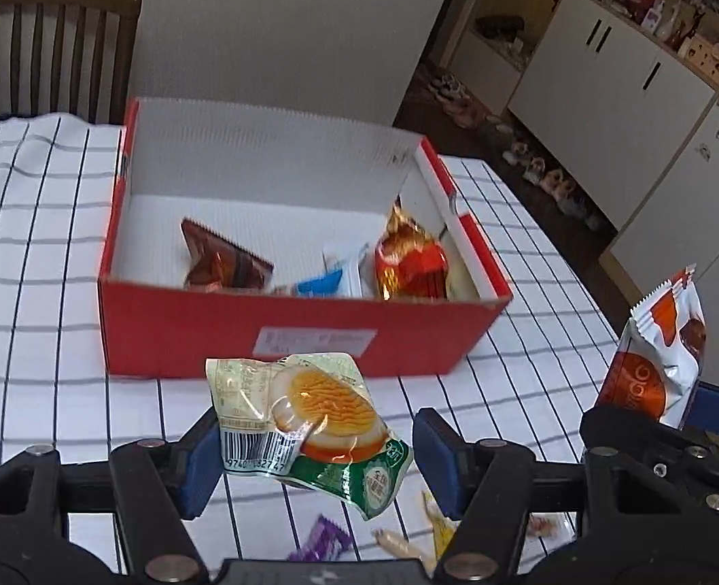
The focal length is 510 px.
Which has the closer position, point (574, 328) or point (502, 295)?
point (502, 295)

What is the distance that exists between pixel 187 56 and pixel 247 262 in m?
0.923

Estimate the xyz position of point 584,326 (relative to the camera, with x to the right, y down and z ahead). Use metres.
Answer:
(0.260, 0.038, 0.545)

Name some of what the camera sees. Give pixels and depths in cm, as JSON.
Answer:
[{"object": "egg packet", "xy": [308, 428], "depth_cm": 12.7}, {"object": "wooden chair", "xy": [46, 41], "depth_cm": 85.6}, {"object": "red box", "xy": [301, 333], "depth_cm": 32.1}]

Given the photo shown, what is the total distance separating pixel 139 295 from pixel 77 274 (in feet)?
0.490

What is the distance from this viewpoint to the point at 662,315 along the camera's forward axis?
163mm

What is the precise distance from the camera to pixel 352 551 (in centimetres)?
30.0

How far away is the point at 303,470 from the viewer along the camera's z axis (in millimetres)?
126

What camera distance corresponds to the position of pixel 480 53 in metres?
2.675

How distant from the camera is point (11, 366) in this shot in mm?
293

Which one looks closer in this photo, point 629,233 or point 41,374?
point 41,374

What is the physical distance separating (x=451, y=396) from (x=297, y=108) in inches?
42.57

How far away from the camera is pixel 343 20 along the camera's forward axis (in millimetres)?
1133

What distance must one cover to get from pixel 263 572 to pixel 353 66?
135.1 centimetres

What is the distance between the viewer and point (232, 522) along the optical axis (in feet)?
0.943

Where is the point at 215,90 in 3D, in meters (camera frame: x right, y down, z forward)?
(-0.352, -0.505, 1.163)

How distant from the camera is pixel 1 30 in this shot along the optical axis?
0.788 m

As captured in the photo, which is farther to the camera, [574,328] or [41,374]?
[574,328]
